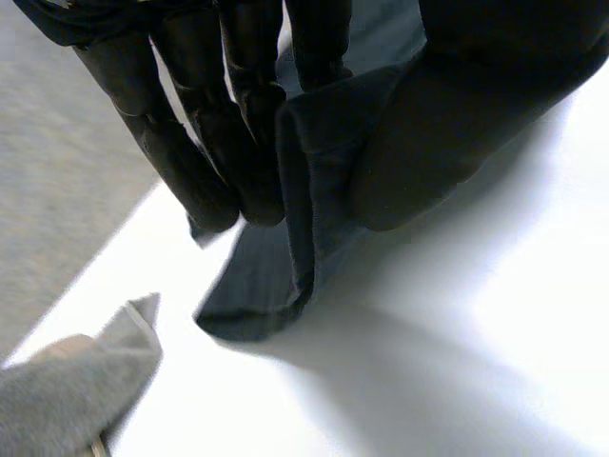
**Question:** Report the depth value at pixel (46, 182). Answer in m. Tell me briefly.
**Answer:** Measured from the camera, pixel (46, 182) is 0.575 meters away.

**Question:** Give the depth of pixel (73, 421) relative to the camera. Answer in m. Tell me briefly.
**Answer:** Pixel (73, 421) sits 0.284 meters from the camera.

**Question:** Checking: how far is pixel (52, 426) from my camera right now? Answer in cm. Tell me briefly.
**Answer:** The estimated depth of pixel (52, 426) from the camera is 27.7 centimeters.

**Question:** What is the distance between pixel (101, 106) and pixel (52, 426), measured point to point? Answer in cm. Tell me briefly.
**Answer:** The Euclidean distance from pixel (101, 106) to pixel (52, 426) measures 50.1 centimeters.

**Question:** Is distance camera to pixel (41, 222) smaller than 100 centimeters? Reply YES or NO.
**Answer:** YES.

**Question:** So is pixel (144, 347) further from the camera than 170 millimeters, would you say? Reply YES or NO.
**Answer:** YES.

